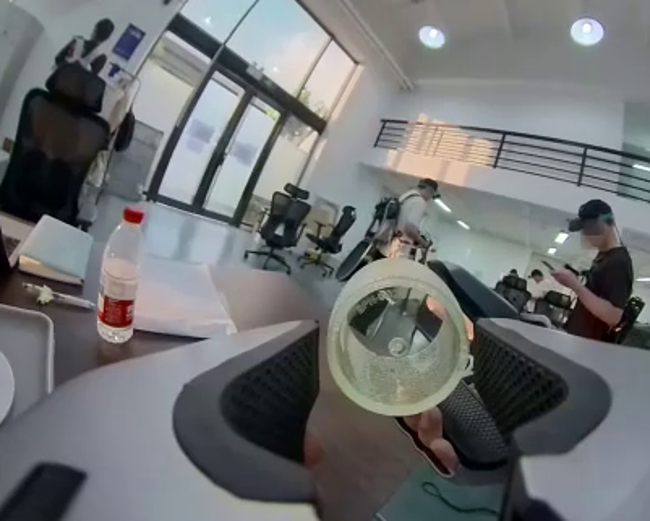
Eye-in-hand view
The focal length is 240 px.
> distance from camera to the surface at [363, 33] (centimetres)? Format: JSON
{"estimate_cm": 357.8}
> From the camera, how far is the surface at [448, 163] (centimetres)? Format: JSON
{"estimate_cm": 392.8}
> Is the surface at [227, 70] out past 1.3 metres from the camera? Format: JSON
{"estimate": true}
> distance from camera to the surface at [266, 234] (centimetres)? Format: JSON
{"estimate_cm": 314.9}
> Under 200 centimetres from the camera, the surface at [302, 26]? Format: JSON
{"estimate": false}
